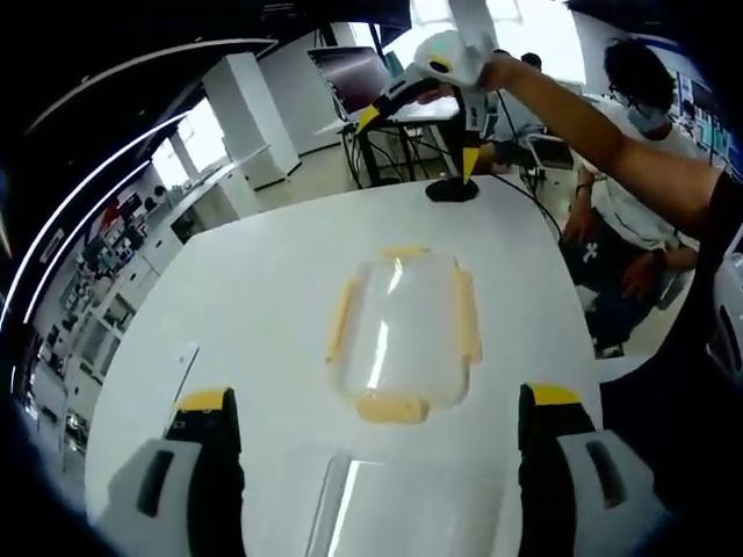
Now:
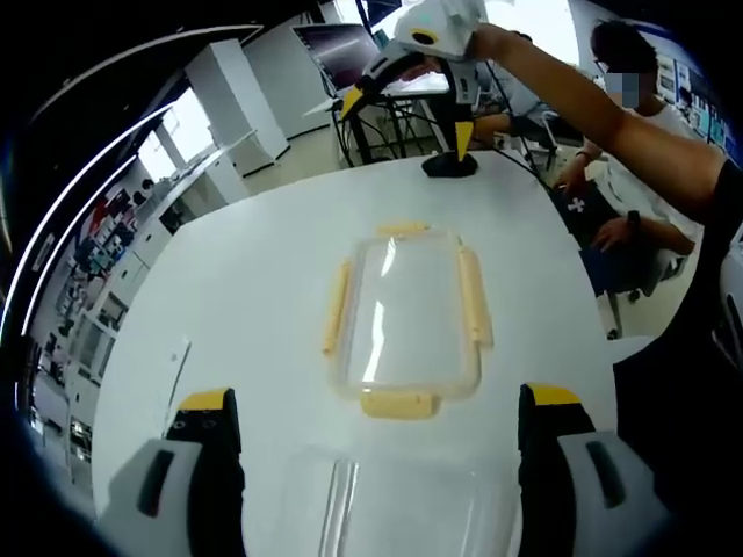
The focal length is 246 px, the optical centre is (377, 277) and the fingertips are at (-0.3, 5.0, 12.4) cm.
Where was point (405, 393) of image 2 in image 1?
[397, 400]
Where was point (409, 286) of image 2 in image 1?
[408, 303]
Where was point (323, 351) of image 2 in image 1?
[325, 359]
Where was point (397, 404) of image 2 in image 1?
[389, 409]
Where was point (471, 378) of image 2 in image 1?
[460, 389]
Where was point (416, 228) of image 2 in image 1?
[417, 249]
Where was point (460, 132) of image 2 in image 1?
[467, 158]
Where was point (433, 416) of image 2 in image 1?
[423, 421]
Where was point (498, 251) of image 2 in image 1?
[493, 273]
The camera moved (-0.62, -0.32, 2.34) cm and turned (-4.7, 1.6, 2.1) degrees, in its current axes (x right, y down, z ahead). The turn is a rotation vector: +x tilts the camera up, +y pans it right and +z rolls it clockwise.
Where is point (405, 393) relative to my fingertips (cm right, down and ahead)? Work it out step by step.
Same point in image 1: (397, 400)
Lens distortion: too large to triangulate
Estimated depth ~ 19.2 cm
Right of the camera ~ 2.4 cm
Down from the camera ~ 9.9 cm
Offset = (right, down, depth) - fingertips = (2.4, 9.9, 19.2) - (-0.3, 5.0, 12.4) = (2.7, 4.9, 6.8) cm
Would closing now pinch that exact spot? no
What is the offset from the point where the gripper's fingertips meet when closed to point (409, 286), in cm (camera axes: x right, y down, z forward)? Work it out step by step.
Same point in image 1: (408, 303)
Lens distortion: small
With the camera's turn undone = (408, 303) rotated by (4.7, -1.6, -2.1) degrees = (401, 282)
Shift in x = 401 - 409 = -8 px, too small to triangulate
Estimated depth ~ 26.8 cm
Right of the camera = (x - centre x) * depth / focal length = (409 - 377) * 26.8 / 246 = 3.5 cm
Down from the camera = (y - centre y) * depth / focal length = (286 - 277) * 26.8 / 246 = 1.0 cm
Offset = (right, down, depth) - fingertips = (3.5, 1.0, 26.8) - (-0.3, 5.0, 12.4) = (3.8, -4.0, 14.4) cm
Would closing now pinch that exact spot? no
